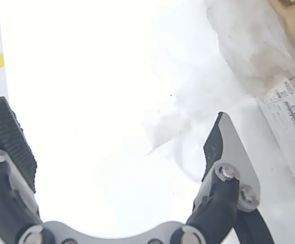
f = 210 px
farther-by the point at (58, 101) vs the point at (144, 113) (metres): 0.05
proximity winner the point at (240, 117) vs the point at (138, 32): point at (240, 117)
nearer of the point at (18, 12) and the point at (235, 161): point at (235, 161)
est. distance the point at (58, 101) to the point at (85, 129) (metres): 0.07
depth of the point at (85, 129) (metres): 0.31
